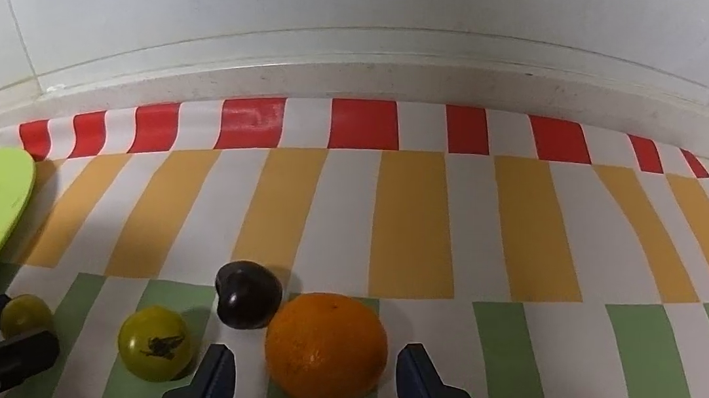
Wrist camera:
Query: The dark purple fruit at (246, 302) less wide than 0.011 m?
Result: No.
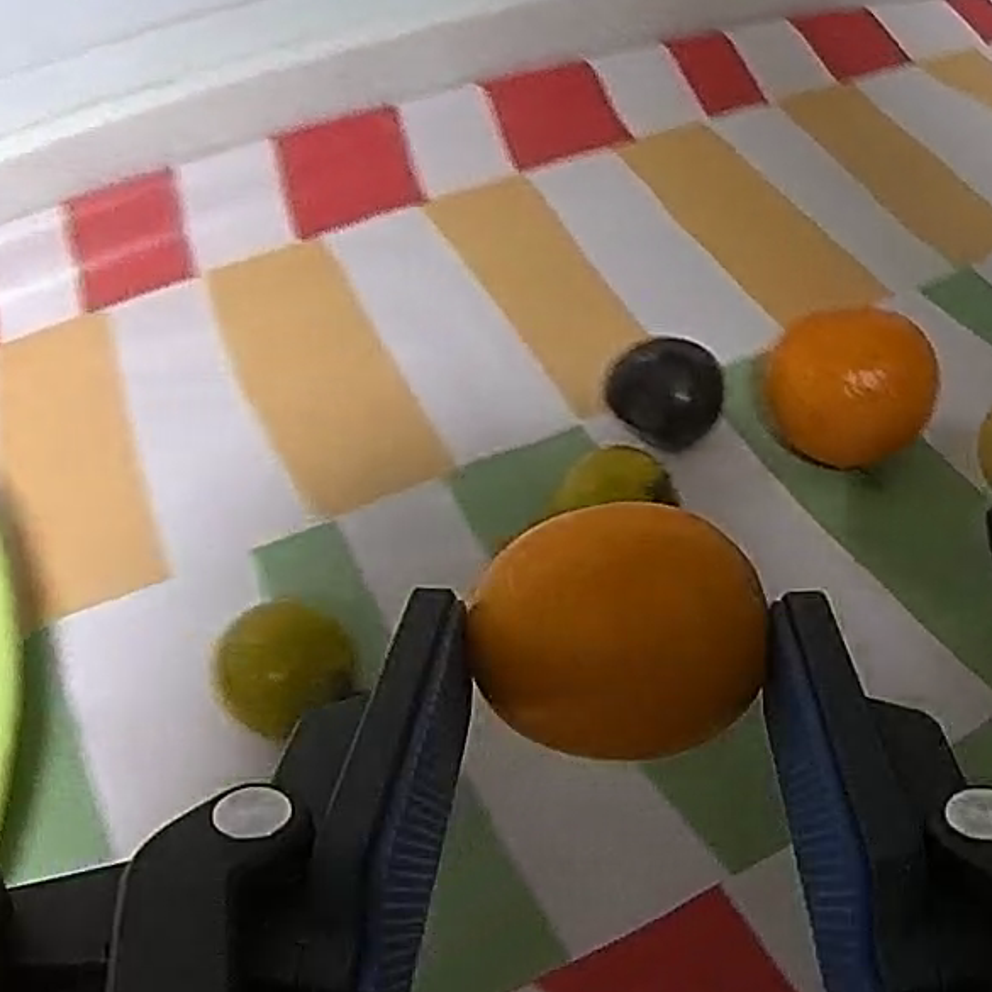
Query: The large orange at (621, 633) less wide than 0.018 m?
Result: No.
